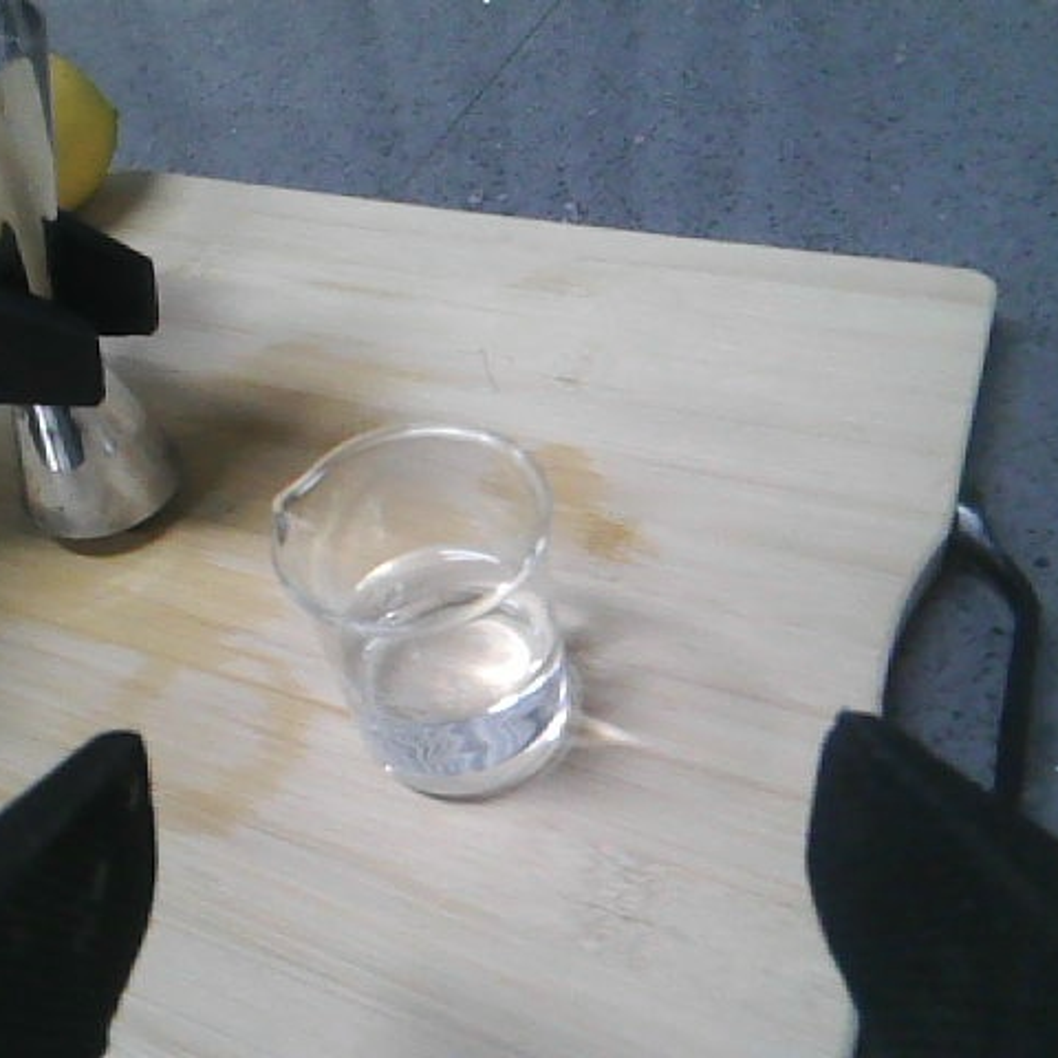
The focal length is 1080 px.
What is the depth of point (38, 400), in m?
0.23
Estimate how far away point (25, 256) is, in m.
0.22
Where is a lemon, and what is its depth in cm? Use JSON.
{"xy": [82, 115], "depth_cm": 37.1}
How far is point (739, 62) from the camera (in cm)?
44.4
